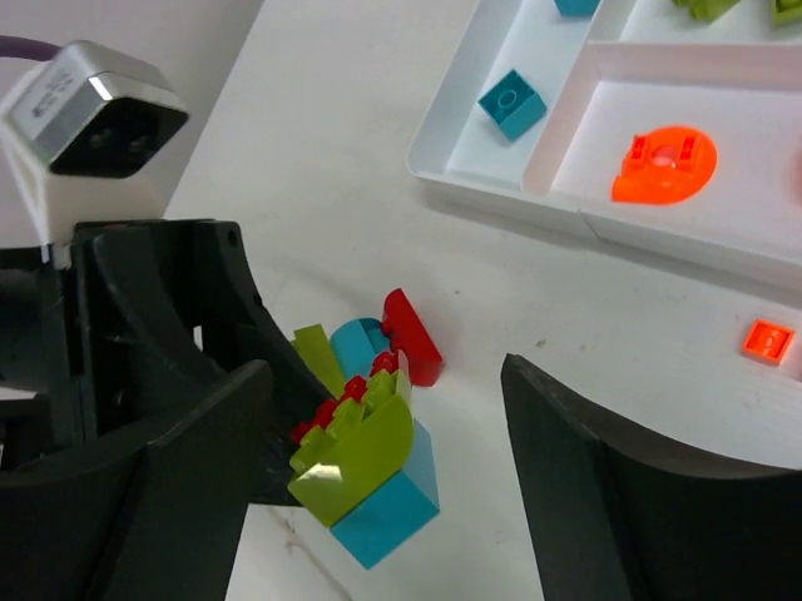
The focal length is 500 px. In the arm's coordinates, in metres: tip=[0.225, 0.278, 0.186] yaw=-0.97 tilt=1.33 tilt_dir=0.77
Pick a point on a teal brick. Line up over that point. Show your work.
Teal brick: at (391, 511)
Going straight down, the gripper lands at: (566, 431)
Offset right in the picture ≈ -0.014 m
Offset up in the picture ≈ -0.040 m
Picture right, in the arm's axes = (cos(yaw), sin(yaw)) = (cos(-0.97), sin(-0.97)) = (0.565, -0.825)
Picture up, in the arm's axes = (-sin(yaw), cos(yaw)) = (0.825, 0.565)
Move = offset right × picture right + offset up × picture up = -0.014 × (0.565, -0.825) + (-0.040) × (0.825, 0.565) = (-0.041, -0.011) m
New position = tip + move = (0.225, 0.278) + (-0.041, -0.011) = (0.184, 0.267) m
Length of the move = √((-0.041)² + (-0.011)²) = 0.042 m
Lined up to begin with (within 0.02 m)? 0.042 ≥ 0.02, so no
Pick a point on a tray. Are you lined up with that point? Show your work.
Tray: at (483, 188)
Going straight down, the gripper lands at: (566, 431)
Offset right in the picture ≈ -0.014 m
Offset up in the picture ≈ 0.137 m
Picture right, in the arm's axes = (cos(yaw), sin(yaw)) = (cos(-0.97), sin(-0.97)) = (0.565, -0.825)
Picture up, in the arm's axes = (-sin(yaw), cos(yaw)) = (0.825, 0.565)
Move = offset right × picture right + offset up × picture up = -0.014 × (0.565, -0.825) + 0.137 × (0.825, 0.565) = (0.105, 0.089) m
New position = tip + move = (0.225, 0.278) + (0.105, 0.089) = (0.330, 0.367) m
Length of the move = √(0.105² + 0.089²) = 0.138 m
Lined up (within 0.02 m)? 0.138 ≥ 0.02, so no
